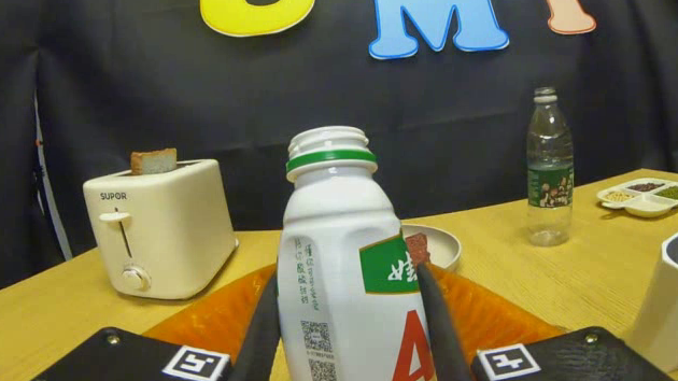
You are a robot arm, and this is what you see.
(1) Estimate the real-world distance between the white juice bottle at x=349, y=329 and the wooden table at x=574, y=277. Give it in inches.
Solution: Approx. 12.6 inches
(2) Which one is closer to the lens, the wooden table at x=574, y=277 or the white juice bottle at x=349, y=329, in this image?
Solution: The white juice bottle
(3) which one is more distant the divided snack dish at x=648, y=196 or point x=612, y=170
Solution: Point x=612, y=170
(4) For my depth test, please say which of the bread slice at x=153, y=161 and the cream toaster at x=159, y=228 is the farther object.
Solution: The bread slice
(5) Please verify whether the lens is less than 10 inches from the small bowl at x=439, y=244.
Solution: No
